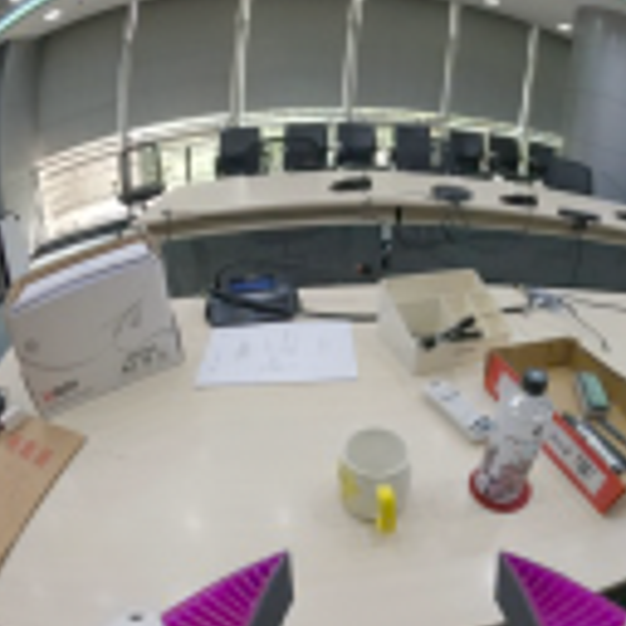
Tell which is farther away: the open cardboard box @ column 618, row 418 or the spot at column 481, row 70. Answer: spot at column 481, row 70
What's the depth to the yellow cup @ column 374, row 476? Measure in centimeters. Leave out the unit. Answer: 44.0
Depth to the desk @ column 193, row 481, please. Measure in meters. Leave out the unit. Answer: 0.548
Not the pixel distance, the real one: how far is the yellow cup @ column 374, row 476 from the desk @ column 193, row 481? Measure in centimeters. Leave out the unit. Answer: 26.7
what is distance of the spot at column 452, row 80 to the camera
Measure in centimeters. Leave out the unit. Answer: 506.7
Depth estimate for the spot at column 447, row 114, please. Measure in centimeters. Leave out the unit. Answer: 531.4
